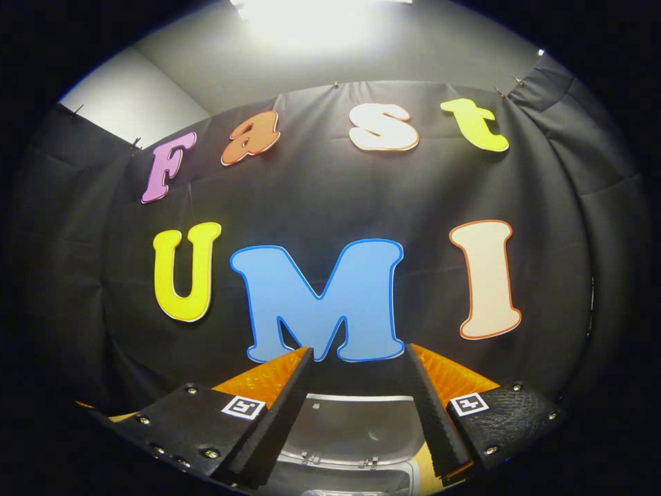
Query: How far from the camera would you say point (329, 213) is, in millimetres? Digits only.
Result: 448
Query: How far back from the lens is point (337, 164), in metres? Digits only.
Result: 0.475
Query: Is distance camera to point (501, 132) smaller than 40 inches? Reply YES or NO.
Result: YES
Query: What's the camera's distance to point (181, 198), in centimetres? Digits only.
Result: 54.7
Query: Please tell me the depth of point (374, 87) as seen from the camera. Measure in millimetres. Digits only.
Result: 529
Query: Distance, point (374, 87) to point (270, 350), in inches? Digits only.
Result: 34.5
